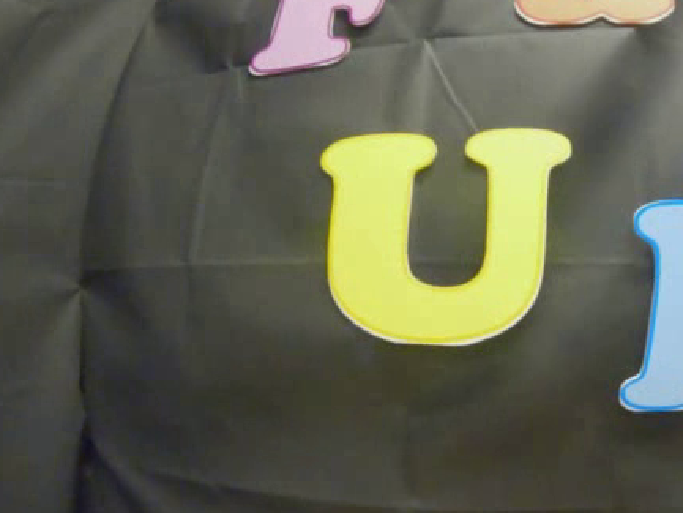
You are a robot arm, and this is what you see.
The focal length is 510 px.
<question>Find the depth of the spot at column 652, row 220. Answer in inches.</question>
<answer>Approx. 24.2 inches.</answer>
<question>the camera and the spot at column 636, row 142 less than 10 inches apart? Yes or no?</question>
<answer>No.</answer>
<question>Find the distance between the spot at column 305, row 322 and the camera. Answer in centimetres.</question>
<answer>Approx. 78.1 centimetres.</answer>
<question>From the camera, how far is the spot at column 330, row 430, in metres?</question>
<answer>Approx. 0.731 metres.</answer>
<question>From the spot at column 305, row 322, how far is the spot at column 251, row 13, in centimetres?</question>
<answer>Approx. 79.8 centimetres.</answer>
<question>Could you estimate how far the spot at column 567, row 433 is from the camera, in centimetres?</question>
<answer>Approx. 61.2 centimetres.</answer>
